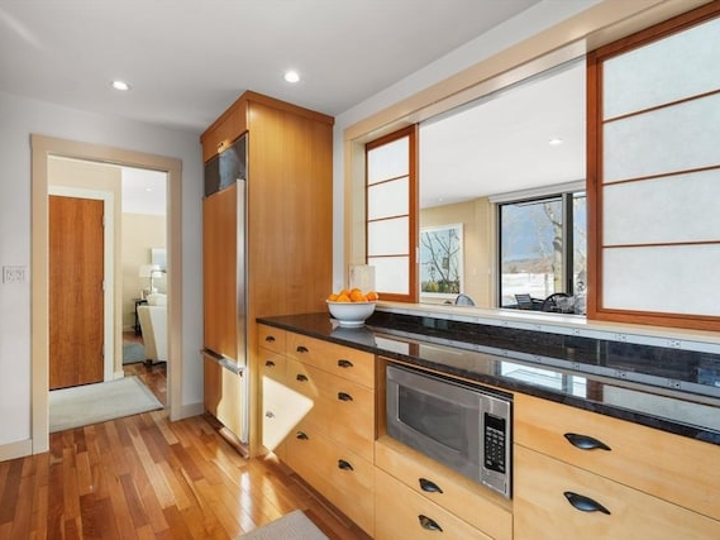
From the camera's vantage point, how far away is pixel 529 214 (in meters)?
6.35

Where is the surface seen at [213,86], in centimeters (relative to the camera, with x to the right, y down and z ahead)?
(-95, -118, 240)

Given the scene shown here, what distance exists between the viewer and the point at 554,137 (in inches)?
143

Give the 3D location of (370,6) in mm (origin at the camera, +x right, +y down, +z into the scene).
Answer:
(45, -1183, 1684)

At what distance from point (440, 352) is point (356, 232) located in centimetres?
144

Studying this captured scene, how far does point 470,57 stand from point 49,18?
2.03 m

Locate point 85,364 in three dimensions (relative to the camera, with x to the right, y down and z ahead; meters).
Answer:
(-2.93, 1.01, 3.97)

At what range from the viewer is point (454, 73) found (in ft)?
6.65

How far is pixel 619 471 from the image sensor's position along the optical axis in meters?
0.93

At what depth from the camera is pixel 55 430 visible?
286cm

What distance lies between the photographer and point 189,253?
10.6ft

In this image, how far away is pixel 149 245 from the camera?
8.40m

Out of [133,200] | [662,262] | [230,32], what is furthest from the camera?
[133,200]

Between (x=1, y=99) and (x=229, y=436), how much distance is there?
2.78 m

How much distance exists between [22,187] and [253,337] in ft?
6.24

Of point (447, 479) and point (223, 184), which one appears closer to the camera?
point (447, 479)

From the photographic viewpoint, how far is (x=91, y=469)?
2.32m

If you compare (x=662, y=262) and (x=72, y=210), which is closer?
(x=662, y=262)

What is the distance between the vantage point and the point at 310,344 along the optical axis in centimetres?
203

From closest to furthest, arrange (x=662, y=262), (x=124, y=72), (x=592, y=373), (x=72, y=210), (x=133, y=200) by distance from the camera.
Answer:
(x=592, y=373) → (x=662, y=262) → (x=124, y=72) → (x=72, y=210) → (x=133, y=200)

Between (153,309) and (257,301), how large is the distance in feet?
9.34

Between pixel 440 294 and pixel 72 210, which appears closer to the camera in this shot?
pixel 72 210

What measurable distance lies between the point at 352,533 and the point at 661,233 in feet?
6.05
